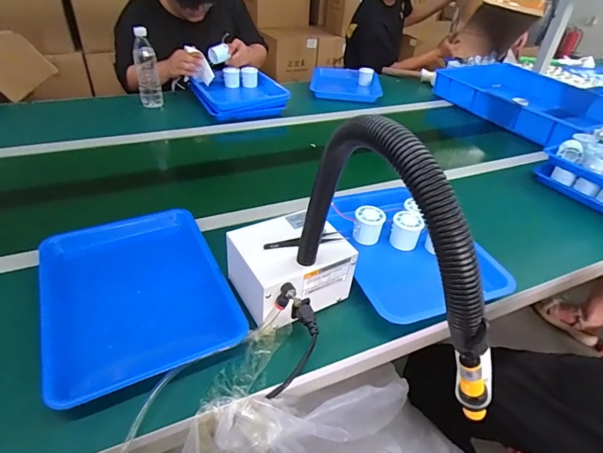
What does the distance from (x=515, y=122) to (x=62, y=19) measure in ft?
7.380

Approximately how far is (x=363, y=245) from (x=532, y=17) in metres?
1.433

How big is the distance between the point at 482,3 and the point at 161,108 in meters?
1.286

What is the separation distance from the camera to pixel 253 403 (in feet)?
1.588

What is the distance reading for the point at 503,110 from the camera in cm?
125.9

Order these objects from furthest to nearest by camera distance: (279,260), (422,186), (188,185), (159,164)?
(159,164), (188,185), (279,260), (422,186)

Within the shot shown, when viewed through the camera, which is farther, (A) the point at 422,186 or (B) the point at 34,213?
(B) the point at 34,213

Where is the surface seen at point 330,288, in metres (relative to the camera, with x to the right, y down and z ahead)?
(0.045, 0.095, 0.587)

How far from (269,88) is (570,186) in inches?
36.80

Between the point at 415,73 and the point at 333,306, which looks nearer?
the point at 333,306

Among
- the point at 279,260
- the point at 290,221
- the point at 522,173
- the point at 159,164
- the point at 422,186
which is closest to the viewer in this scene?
the point at 422,186

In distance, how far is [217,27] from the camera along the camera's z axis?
1431 mm

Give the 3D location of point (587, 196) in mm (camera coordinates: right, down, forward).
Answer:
(680, -72, 909)

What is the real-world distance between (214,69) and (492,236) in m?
1.038

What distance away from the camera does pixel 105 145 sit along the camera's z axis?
1.013 meters

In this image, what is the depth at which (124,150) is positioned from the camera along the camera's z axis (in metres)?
1.128

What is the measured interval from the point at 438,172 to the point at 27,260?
0.676 meters

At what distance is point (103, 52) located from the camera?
2.415 meters

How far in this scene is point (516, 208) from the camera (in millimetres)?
1045

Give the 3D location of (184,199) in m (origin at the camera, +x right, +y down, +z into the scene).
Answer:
(-0.353, -0.082, 1.151)

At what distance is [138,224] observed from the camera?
70.8cm

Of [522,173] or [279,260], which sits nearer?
[279,260]

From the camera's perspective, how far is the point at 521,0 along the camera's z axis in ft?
4.839
